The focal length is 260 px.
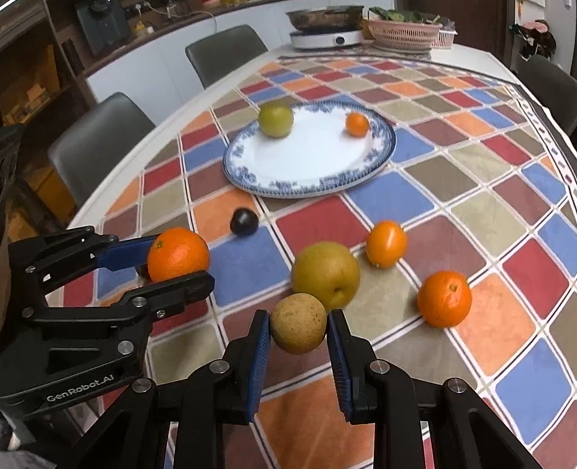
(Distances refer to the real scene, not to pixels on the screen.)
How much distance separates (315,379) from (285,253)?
109 mm

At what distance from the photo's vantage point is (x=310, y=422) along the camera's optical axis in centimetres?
13.8

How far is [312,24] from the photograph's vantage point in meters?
0.62

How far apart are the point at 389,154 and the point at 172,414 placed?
11.25 inches

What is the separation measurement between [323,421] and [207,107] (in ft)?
1.91

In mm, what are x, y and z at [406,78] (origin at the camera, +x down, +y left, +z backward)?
(-335, -244, -444)

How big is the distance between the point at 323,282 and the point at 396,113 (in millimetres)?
318

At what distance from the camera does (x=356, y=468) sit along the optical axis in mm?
111

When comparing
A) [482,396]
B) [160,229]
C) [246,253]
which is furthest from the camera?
[160,229]

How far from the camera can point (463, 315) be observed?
0.14 metres

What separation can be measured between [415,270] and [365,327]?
6.2 centimetres

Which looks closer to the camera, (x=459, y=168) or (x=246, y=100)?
(x=459, y=168)

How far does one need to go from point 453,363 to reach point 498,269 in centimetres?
9.4

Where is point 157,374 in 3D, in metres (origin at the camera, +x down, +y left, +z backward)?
(0.115, 0.111, -0.177)

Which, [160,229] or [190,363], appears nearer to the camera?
[190,363]

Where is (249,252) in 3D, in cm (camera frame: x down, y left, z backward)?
(1.6, 3.5, -23.7)

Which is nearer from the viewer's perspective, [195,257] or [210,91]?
[195,257]

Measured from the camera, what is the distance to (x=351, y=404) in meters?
0.06

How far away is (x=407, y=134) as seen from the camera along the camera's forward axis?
12.06 inches

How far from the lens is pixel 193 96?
113.6 centimetres

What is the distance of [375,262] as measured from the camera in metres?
0.19

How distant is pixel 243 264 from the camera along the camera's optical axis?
0.752ft

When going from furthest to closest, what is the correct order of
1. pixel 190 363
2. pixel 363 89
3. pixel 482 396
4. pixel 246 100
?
pixel 246 100, pixel 363 89, pixel 190 363, pixel 482 396
